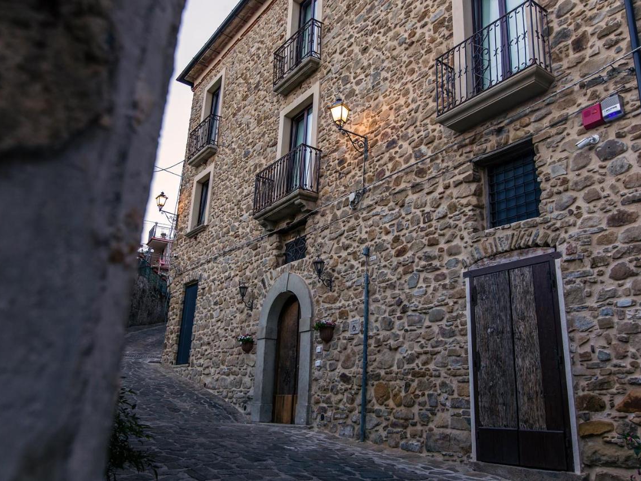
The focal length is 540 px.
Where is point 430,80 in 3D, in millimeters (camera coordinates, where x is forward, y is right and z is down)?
(7081, 1434, -2071)

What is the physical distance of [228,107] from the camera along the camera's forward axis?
1315 cm

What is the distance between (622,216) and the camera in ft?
15.6

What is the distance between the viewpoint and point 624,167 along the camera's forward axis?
4833mm

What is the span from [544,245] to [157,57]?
5.20 m

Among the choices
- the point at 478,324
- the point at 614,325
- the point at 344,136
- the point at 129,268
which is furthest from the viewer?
the point at 344,136

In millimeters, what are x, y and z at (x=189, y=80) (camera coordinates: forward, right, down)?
(15646, -3760, -4587)

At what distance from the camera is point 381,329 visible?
6.98 m

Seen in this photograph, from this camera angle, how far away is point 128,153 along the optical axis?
0.65 metres

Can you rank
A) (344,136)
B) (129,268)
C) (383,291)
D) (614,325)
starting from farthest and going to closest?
(344,136), (383,291), (614,325), (129,268)

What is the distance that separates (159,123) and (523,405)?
5221mm

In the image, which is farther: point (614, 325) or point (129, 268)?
point (614, 325)

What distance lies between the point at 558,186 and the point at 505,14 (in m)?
2.07

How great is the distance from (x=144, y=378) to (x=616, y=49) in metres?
9.96

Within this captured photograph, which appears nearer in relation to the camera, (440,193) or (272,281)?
(440,193)

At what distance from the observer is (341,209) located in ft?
27.1

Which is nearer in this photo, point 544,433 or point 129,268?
point 129,268

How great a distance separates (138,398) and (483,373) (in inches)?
246

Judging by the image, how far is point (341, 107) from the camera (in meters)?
7.96

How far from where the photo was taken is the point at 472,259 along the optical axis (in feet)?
19.6

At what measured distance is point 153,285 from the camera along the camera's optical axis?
2375 cm

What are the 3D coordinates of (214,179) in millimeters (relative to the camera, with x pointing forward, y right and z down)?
(12902, -2512, -1443)

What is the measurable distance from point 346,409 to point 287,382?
2.09 metres
